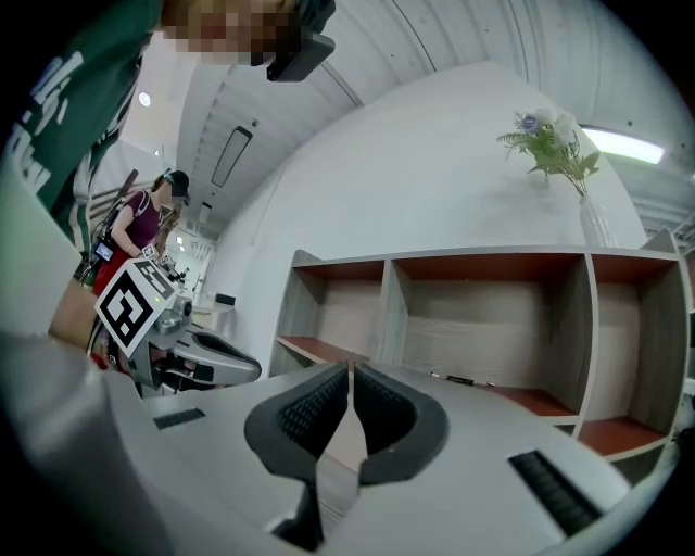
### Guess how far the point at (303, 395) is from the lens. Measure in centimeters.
5.9 cm from the camera.

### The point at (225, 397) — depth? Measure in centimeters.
5.0 cm, roughly.

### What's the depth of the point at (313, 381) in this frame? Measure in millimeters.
71 mm or so.

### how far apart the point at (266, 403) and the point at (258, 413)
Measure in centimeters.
Close to 0.6 cm.

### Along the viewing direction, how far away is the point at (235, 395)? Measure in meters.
About 0.052 m.

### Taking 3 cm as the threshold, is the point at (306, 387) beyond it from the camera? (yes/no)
yes

